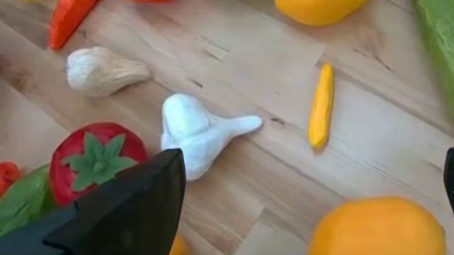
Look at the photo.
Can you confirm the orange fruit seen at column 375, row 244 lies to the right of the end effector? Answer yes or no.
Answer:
yes
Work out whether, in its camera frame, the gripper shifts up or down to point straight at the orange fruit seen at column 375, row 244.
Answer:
down
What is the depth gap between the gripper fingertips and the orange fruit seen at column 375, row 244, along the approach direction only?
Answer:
~8.5 cm
